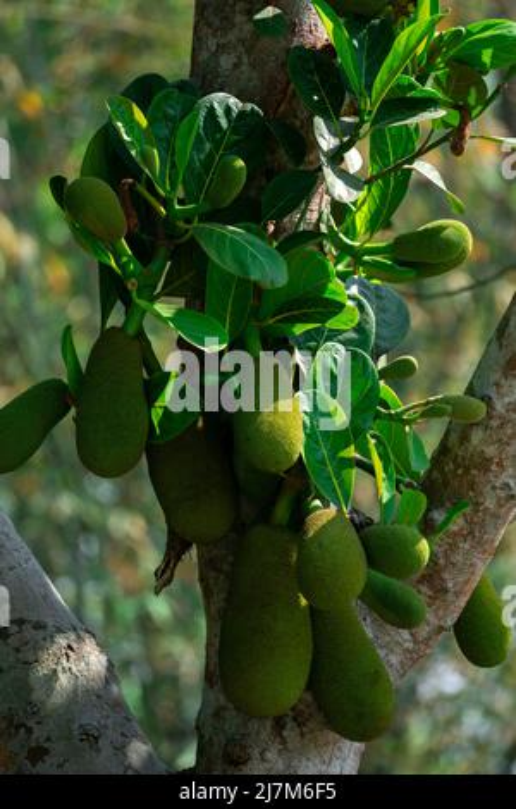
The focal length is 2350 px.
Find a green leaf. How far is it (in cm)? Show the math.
Location: (327, 453)
Opposite edges: (312, 391), (344, 510)
Span in the image = sqrt((344 - 312)^2 + (510 - 391)^2) = 123 px
Physical span ≈ 13.3 cm
Distance = focal length * physical span / span in the image = 2350 * 13.3 / 123 = 254.1 cm
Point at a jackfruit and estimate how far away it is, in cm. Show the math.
Location: (265, 625)
Opposite edges: (264, 715), (267, 525)
Span in the image = sqrt((267 - 264)^2 + (715 - 525)^2) = 190 px
Physical span ≈ 20.5 cm
Distance = focal length * physical span / span in the image = 2350 * 20.5 / 190 = 253.6 cm
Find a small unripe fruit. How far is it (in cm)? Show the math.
Location: (331, 560)
Opposite edges: (327, 508), (332, 608)
Span in the image = sqrt((332 - 327)^2 + (608 - 508)^2) = 100 px
Physical span ≈ 10.3 cm
Distance = focal length * physical span / span in the image = 2350 * 10.3 / 100 = 242.1 cm
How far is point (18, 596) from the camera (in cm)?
267.3
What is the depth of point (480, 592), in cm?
283.1
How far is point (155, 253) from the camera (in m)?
2.628
